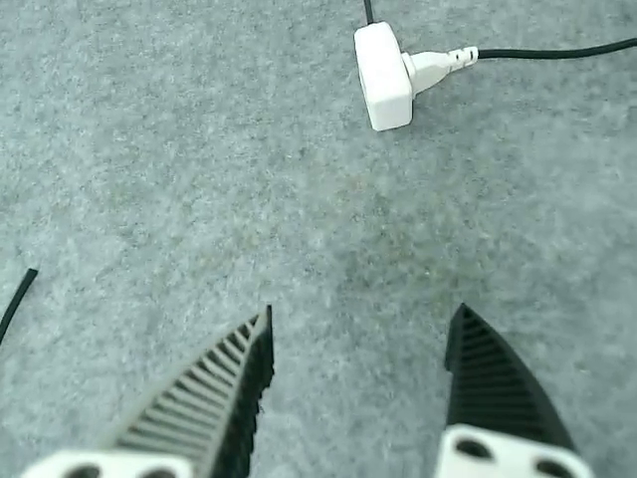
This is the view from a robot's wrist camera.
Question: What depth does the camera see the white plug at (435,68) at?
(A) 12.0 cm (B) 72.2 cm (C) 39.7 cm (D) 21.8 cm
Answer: (D) 21.8 cm

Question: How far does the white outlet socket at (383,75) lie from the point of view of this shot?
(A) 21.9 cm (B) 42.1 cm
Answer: (A) 21.9 cm

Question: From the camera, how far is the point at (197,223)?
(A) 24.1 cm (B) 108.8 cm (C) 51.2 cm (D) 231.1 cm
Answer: (A) 24.1 cm

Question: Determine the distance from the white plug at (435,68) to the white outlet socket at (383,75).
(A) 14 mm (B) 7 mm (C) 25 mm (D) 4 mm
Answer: (C) 25 mm

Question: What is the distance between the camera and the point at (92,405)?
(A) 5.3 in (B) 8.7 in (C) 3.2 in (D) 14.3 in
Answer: (B) 8.7 in

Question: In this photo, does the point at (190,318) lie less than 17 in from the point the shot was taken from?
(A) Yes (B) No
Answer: (A) Yes

